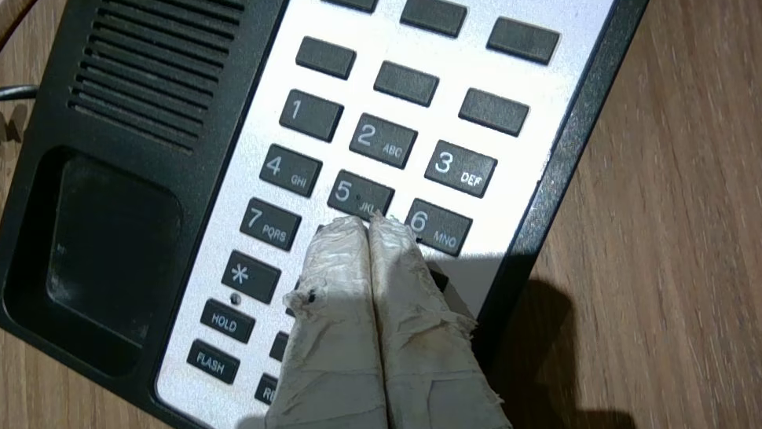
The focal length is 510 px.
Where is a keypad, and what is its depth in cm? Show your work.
Pixel: (380, 141)
Edge pixels: (355, 130), (409, 150)
Size in pixels = sqrt((409 - 355)**2 + (150 - 130)**2) = 58 px
Real size ~ 1.4 cm
Depth = focal length * real size / size in pixels = 510 * 1.4 / 58 = 12.3 cm
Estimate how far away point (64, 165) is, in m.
0.15
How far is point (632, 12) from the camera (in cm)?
10.5
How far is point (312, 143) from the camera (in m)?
0.12
